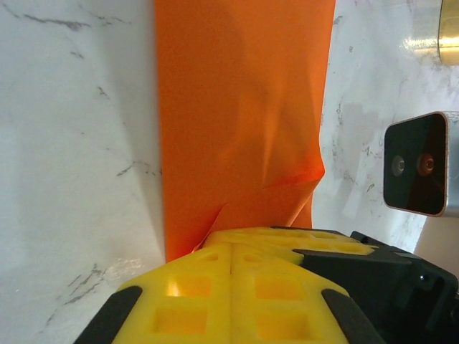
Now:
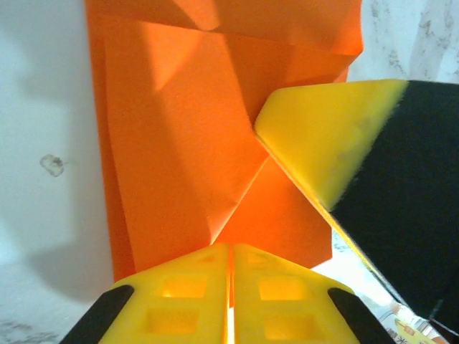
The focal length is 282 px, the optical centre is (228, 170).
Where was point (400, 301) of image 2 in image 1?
moved
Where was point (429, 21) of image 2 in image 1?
[368, 148]
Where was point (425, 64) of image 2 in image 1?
[367, 172]
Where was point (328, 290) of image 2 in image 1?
on the gripper
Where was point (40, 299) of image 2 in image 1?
out of view
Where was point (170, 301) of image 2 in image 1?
on the gripper
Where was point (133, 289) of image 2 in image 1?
on the gripper
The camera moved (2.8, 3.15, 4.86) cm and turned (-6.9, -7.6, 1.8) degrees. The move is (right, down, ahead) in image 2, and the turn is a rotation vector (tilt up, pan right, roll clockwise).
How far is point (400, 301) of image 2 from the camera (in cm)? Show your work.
Same point in image 1: it moved, so can't triangulate
Depth ≈ 6.8 cm
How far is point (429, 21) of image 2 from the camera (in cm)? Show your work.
Same point in image 1: (368, 148)
Lens distortion: small
With the camera's turn undone = (368, 148) rotated by (6.9, 7.6, -1.8) degrees = (420, 105)
Disparity in y = 105 - 21 = 84 px
Pixels from centre = 105 - 170 = -65 px
Depth = (focal length * move down - pixels from centre * move ahead) / disparity = (282 * 3.15 - (-65) * 4.86) / 84 = (888.3 - (-315.9)) / 84 = 1204.2 / 84 = 14.3 cm
